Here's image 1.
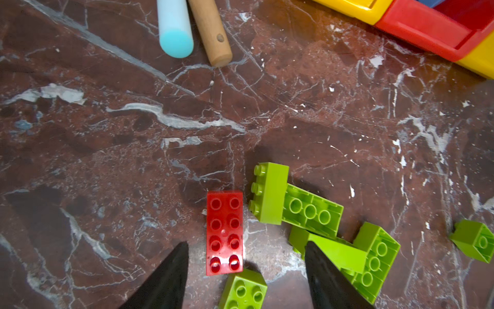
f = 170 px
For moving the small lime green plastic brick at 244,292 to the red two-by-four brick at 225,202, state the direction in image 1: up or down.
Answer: up
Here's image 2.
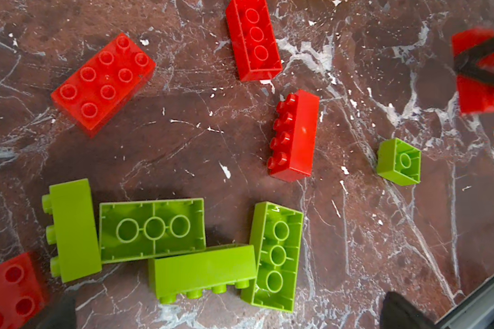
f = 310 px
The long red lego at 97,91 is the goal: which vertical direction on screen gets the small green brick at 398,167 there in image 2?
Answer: up
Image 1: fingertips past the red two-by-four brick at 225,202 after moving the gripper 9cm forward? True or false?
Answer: true
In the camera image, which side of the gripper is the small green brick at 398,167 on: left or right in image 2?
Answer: right
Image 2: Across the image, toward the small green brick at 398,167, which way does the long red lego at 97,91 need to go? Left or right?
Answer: right
